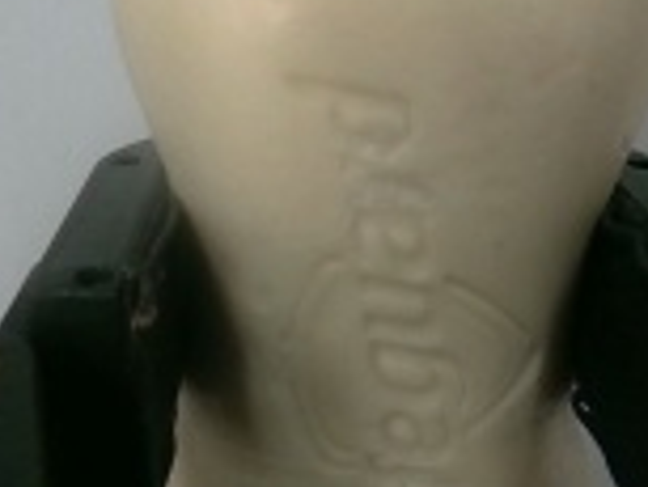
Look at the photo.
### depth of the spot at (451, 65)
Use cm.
Maybe 6.3 cm.

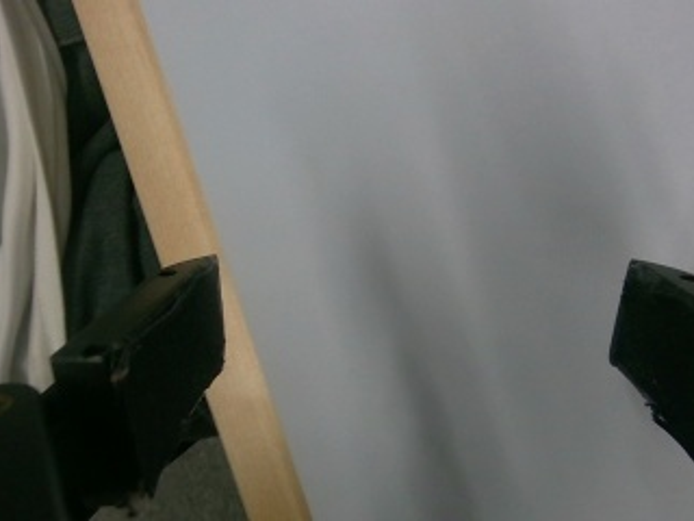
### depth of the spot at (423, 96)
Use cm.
Maybe 18.6 cm.

